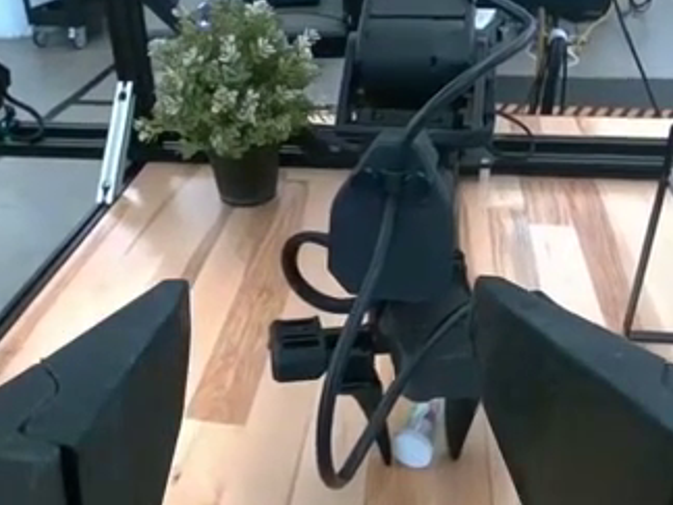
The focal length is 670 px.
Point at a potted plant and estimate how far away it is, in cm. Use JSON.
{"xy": [235, 73], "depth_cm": 63.8}
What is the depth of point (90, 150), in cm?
89.7
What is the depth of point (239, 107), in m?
0.64
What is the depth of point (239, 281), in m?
0.63
